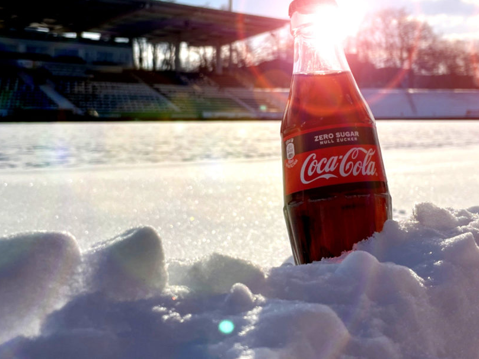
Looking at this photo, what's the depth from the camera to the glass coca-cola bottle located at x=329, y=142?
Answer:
42 centimetres from the camera.
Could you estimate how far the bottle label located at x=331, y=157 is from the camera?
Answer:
That's 42 centimetres.
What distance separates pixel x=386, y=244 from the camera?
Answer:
The depth is 39 centimetres.
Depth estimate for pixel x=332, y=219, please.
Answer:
It's roughly 42 centimetres from the lens.
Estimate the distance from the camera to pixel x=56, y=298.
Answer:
Looks like 32 centimetres.
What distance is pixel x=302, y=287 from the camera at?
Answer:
It's roughly 34 centimetres from the lens.
